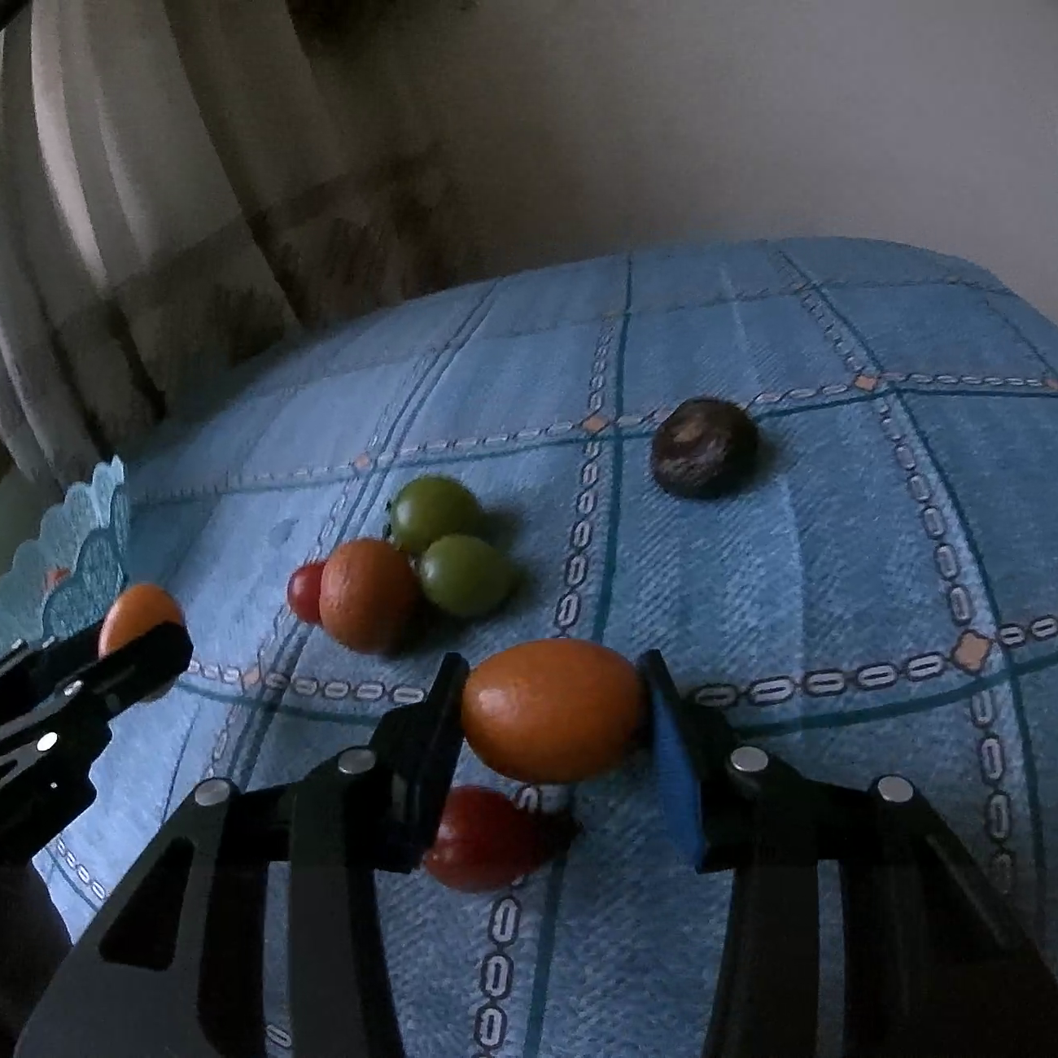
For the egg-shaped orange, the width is 3.9 cm.
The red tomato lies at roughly 9.7 cm from the camera.
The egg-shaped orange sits 9.5 cm from the camera.
